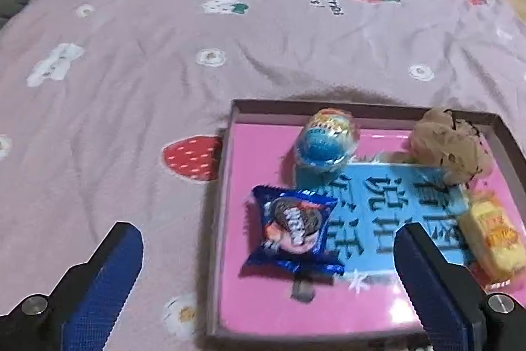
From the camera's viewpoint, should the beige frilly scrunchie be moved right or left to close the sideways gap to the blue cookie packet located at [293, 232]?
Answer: left
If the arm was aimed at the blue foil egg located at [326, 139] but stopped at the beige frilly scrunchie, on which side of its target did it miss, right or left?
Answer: right
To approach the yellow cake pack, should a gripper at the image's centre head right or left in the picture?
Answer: right
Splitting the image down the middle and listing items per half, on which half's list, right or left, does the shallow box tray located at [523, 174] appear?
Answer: right
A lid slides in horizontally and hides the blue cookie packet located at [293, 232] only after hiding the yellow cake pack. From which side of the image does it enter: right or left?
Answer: right
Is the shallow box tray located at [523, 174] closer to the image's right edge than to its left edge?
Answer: yes
